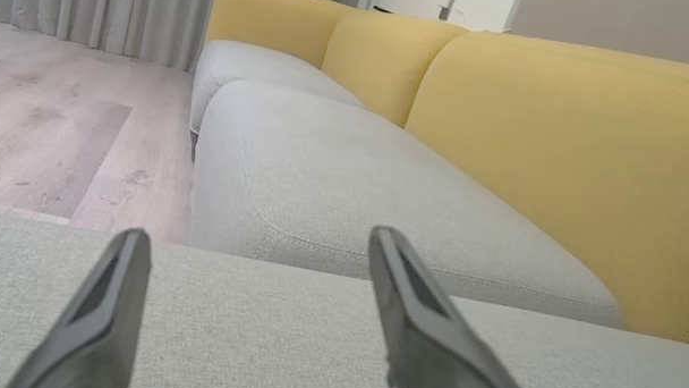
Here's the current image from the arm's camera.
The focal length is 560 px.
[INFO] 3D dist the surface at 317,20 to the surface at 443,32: 1129 mm
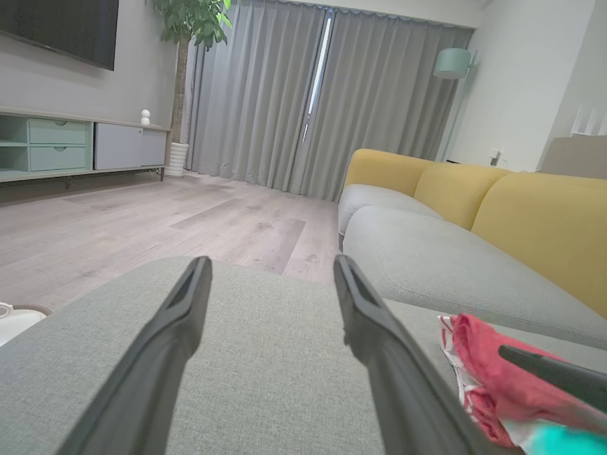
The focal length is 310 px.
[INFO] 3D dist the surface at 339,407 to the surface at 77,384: 216 mm
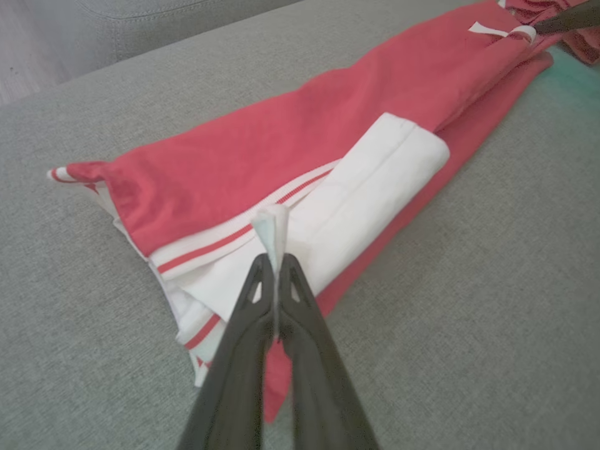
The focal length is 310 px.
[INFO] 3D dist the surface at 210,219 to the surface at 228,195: 18 mm
